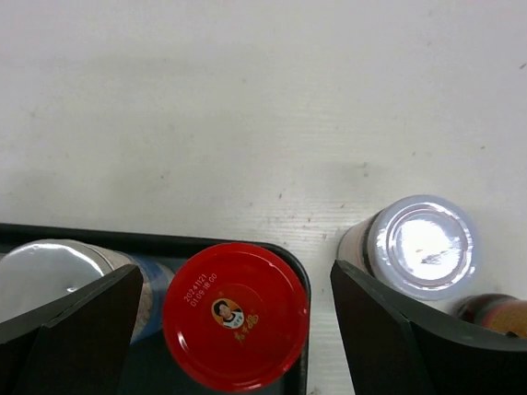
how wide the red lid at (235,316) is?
65 mm.
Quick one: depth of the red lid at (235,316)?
162 mm.
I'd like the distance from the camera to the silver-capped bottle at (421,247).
205 mm.
